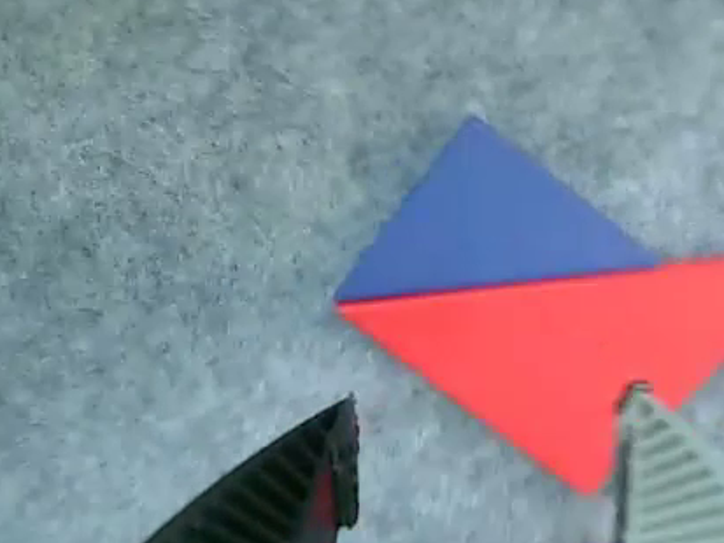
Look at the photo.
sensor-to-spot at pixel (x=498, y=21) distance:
156mm
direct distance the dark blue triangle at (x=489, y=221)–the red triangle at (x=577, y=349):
32mm
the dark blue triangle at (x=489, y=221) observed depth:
157mm
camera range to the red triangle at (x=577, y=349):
159mm
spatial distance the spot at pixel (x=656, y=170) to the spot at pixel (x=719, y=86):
19mm
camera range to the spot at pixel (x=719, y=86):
151mm
